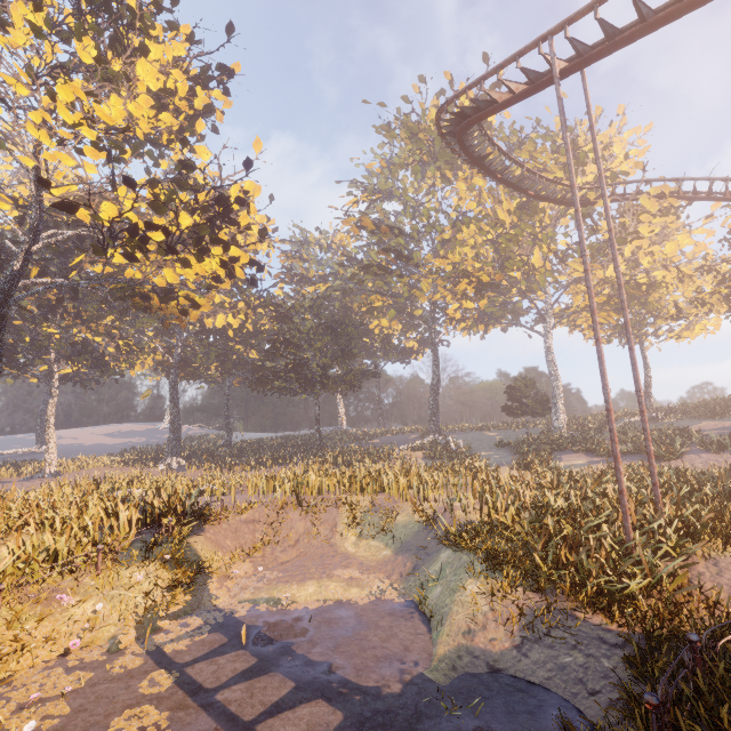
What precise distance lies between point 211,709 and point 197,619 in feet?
12.0

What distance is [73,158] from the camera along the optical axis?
15914 millimetres

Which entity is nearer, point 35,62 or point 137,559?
point 137,559

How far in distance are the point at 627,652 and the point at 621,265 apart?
115 ft

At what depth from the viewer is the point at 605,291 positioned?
36.7m

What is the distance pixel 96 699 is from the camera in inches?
257

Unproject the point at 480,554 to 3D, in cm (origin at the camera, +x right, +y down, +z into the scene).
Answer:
(289, 476, 920)

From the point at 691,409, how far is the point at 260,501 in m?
42.9

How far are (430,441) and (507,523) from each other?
30974 mm

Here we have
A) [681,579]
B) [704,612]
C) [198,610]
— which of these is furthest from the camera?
[198,610]

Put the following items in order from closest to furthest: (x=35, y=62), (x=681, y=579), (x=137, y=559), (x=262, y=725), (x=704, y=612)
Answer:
1. (x=262, y=725)
2. (x=704, y=612)
3. (x=681, y=579)
4. (x=137, y=559)
5. (x=35, y=62)

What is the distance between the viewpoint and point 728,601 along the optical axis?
7.02 metres

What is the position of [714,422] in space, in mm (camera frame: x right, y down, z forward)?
(30640, 4965, 32094)

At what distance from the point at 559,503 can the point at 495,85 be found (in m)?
45.0

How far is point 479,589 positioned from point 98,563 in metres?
9.92

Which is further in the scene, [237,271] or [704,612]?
[237,271]

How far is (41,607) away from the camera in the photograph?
28.5 feet

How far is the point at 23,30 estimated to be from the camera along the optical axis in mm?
16469

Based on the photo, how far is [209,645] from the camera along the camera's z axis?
8.13 metres

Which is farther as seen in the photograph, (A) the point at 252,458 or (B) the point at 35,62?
(A) the point at 252,458

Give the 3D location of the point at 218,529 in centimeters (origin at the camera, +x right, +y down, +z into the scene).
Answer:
(-528, 590, 1315)

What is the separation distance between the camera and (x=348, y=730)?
5660 millimetres

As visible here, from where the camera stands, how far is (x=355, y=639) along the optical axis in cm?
823
